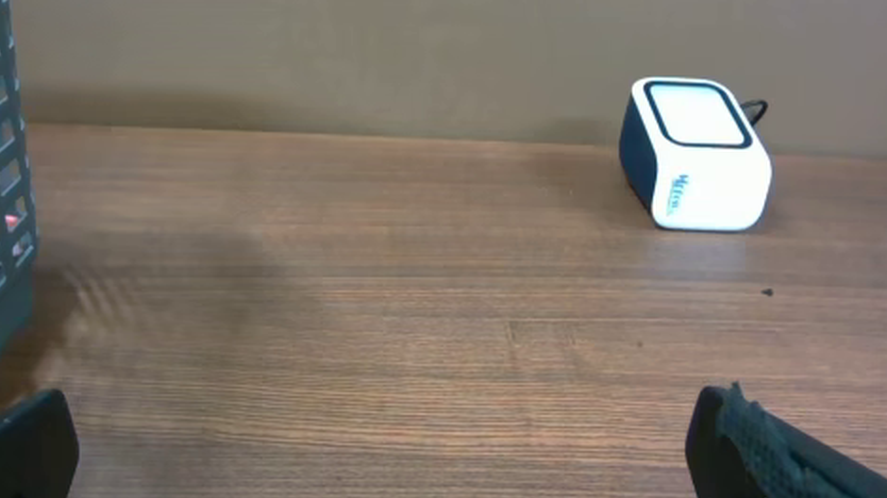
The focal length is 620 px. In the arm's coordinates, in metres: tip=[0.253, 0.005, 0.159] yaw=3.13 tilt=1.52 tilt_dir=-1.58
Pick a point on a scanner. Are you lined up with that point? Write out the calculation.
Scanner: at (693, 153)
Where the gripper would land if lowered vertically: below the picture
Gap right in the picture ≈ 0.238 m
Gap up in the picture ≈ 0.359 m
Picture right, in the arm's axes = (cos(yaw), sin(yaw)) = (cos(3.13), sin(3.13)) = (-1.000, 0.012)
Picture up, in the arm's axes = (-sin(yaw), cos(yaw)) = (-0.012, -1.000)
Move = gap right · picture right + gap up · picture up = 0.238 · (-1.000, 0.012) + 0.359 · (-0.012, -1.000) = (-0.242, -0.356) m
New position = tip + move = (0.253, 0.005) + (-0.242, -0.356) = (0.011, -0.351) m
Length of the move = √((-0.242)² + (-0.356)²) = 0.430 m
Lined up (within 0.02 m)? 0.430 ≥ 0.02, so no
